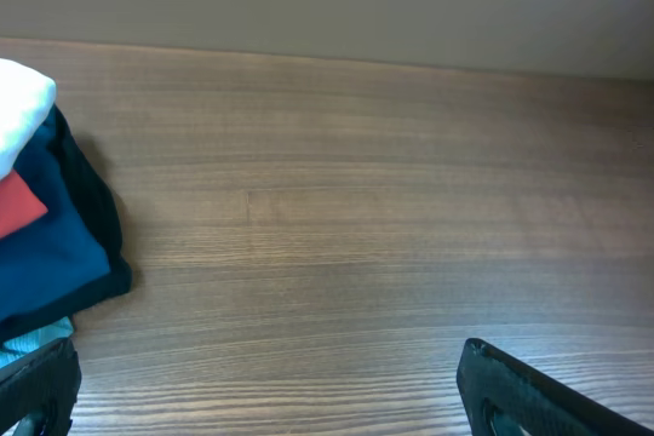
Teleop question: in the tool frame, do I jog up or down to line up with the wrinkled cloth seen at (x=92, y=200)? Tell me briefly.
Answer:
It's down in the gripper's frame.
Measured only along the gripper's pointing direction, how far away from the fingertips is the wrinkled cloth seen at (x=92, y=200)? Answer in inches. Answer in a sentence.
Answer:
The forward offset of the wrinkled cloth seen at (x=92, y=200) from the gripper's fingertips along the gripper's axis is 11.2 inches.
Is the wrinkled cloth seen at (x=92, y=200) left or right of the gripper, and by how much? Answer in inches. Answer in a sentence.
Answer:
The TCP must translate sideways to align with the wrinkled cloth seen at (x=92, y=200), by 7.0 inches left.
